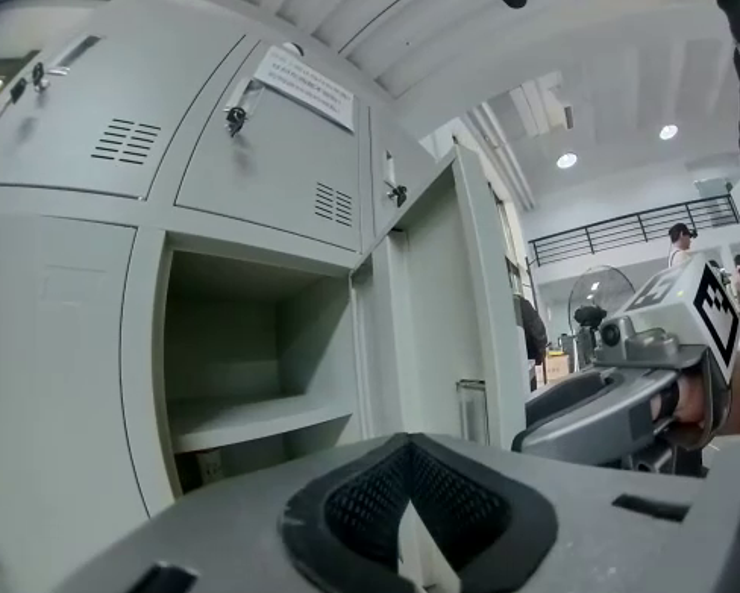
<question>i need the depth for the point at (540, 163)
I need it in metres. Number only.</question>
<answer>4.28</answer>
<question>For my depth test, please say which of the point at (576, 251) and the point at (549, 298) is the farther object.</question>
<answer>point at (549, 298)</answer>
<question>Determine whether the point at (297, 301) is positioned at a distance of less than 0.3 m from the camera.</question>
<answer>no</answer>
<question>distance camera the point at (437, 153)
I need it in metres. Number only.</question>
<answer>1.96</answer>
